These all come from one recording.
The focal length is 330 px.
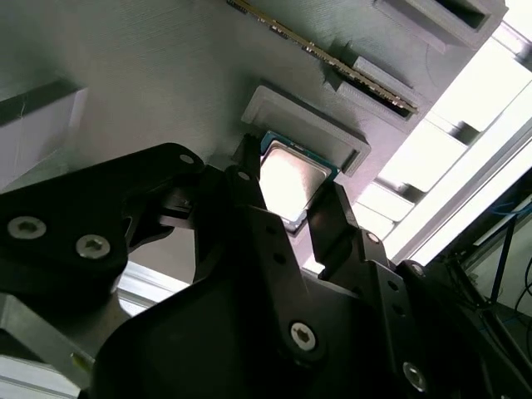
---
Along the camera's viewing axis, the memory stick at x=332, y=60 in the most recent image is 12 cm out.
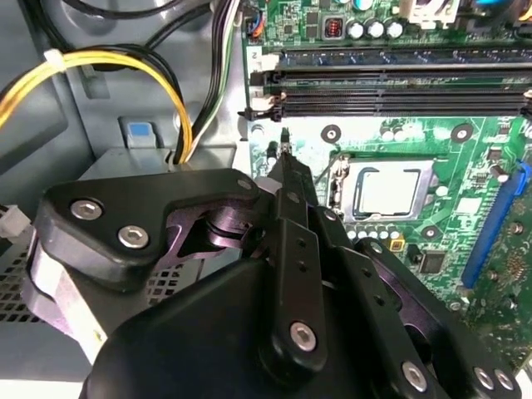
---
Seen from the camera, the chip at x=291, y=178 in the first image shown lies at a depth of 15 cm.
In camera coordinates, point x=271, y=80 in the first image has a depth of 14 cm.
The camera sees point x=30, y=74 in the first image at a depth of 15 cm.
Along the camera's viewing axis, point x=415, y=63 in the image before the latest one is 14 cm out.
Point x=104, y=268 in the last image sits 7 cm from the camera.
